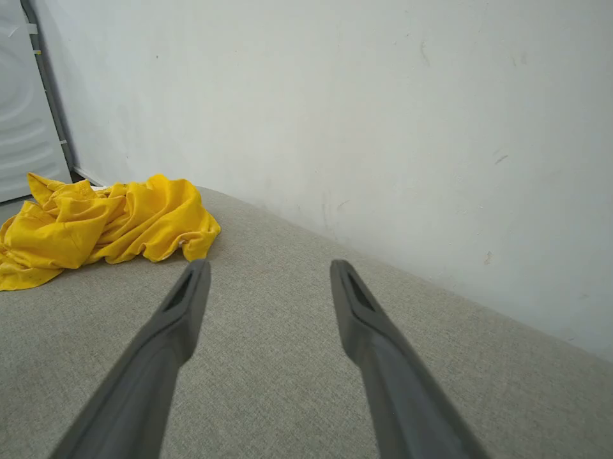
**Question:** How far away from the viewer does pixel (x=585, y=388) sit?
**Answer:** 25.5 cm.

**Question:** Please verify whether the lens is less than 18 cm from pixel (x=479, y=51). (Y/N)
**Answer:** N.

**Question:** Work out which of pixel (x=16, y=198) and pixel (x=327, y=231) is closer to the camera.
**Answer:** Pixel (x=327, y=231).

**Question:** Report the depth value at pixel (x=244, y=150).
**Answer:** 65.5 cm.

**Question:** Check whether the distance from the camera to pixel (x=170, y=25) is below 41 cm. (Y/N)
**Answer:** N.

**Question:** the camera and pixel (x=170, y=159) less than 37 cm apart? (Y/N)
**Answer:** N.

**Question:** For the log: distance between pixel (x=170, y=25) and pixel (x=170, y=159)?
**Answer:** 33.6 cm.

